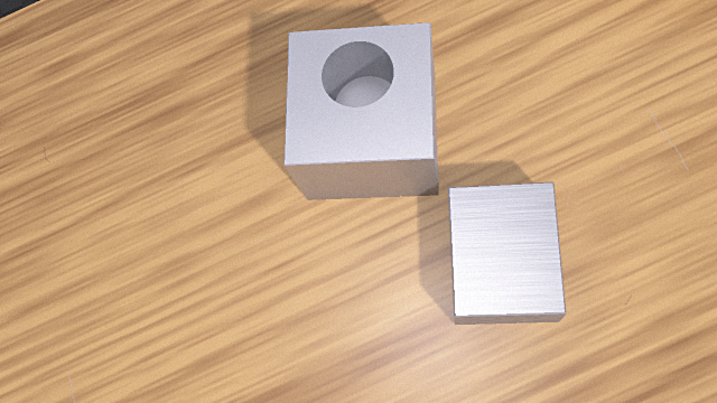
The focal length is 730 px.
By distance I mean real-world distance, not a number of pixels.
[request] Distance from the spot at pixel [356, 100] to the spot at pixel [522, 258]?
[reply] 11.7 cm
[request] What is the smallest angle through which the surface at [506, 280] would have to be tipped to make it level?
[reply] 0°
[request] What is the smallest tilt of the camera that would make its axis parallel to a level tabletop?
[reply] 71°
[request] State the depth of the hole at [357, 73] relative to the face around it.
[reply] 3.6 cm
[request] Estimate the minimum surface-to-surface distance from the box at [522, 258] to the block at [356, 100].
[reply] 0.7 cm
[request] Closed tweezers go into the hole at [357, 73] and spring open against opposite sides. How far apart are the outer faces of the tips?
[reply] 3.4 cm
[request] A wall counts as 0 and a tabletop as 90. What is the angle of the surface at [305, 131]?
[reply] 90°
